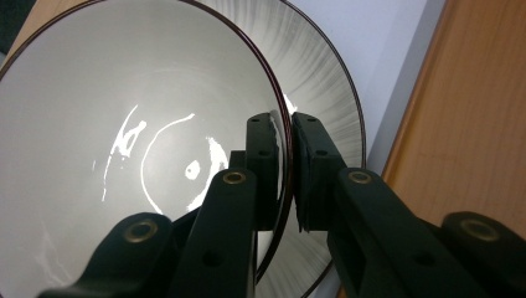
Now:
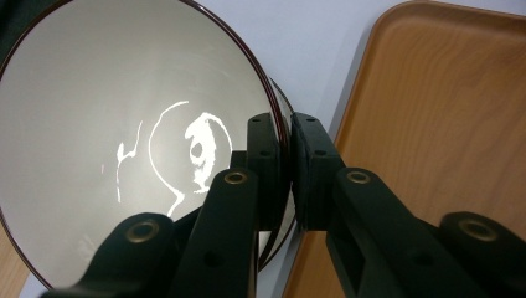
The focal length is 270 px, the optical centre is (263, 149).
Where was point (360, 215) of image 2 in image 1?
on the gripper
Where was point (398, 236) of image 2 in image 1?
on the gripper
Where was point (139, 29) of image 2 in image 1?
out of view
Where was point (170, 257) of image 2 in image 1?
on the gripper
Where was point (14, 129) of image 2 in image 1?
out of view
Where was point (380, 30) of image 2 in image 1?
out of view
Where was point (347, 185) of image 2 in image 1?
on the gripper
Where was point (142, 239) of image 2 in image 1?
on the gripper
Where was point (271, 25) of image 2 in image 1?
out of view
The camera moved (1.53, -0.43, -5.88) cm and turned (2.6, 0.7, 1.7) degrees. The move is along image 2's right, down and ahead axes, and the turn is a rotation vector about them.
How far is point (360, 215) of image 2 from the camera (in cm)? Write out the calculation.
Match in image 1: it moves with the camera, so can't triangulate
Depth by eye ≈ 6.1 cm
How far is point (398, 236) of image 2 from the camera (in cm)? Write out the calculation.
Match in image 1: it moves with the camera, so can't triangulate
Depth by eye ≈ 5.5 cm
